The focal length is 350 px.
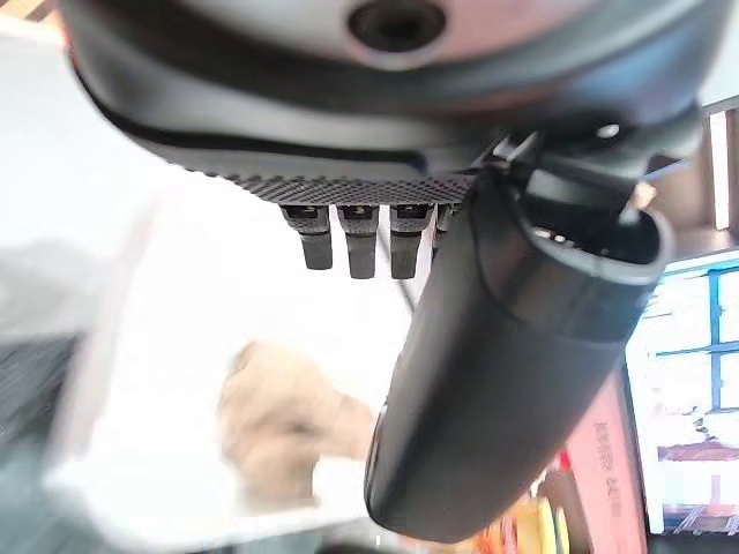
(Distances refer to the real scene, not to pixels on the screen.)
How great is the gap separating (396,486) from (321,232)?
0.09 metres

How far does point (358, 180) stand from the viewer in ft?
0.21

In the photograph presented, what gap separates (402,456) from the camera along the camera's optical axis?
8.2cm

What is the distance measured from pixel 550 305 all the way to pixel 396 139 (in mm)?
35

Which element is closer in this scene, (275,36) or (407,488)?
(275,36)

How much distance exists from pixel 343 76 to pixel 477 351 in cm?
4.7

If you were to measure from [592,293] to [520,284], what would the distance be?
0.01 m

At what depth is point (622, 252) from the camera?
0.193 ft

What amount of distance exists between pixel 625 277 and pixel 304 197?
0.07m

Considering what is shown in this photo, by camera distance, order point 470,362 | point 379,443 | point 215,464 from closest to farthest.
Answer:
point 470,362
point 379,443
point 215,464

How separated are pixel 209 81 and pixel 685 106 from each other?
6.7 centimetres

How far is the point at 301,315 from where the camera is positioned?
14.65 inches

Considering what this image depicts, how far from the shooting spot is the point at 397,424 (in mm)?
82

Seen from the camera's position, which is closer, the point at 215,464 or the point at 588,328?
the point at 588,328

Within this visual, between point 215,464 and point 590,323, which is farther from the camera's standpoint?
point 215,464

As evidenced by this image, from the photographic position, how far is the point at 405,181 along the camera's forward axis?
0.07 m

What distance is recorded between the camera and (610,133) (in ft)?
0.17

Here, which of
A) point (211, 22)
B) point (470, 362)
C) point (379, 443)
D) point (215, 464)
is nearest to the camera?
point (211, 22)

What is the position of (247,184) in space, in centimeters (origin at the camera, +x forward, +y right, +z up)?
(7.4, -2.9, 2.3)

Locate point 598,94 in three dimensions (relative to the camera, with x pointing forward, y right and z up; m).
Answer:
(0.045, 0.027, 0.025)

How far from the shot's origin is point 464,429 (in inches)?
2.83

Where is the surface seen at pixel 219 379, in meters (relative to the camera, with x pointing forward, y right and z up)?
(0.277, -0.132, -0.069)

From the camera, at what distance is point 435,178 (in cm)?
6.6
